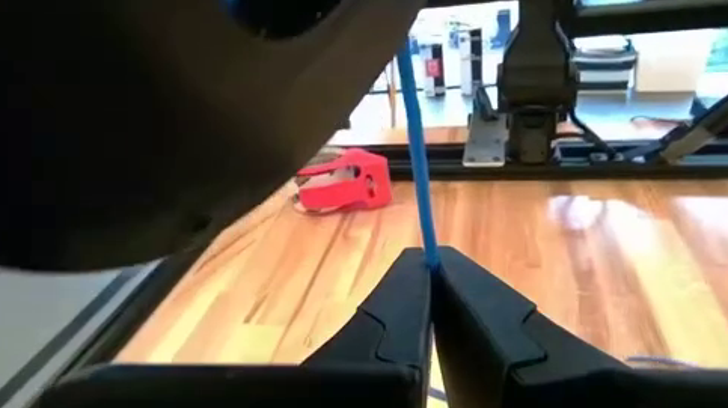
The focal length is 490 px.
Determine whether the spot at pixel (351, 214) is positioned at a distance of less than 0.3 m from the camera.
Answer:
no
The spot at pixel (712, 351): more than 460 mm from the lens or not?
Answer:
no
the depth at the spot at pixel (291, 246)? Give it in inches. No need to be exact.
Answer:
19 in
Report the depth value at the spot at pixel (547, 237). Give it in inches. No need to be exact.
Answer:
17 in
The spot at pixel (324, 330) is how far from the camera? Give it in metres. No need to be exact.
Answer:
0.38 m
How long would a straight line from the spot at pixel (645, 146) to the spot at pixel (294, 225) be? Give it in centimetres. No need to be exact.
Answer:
38 cm
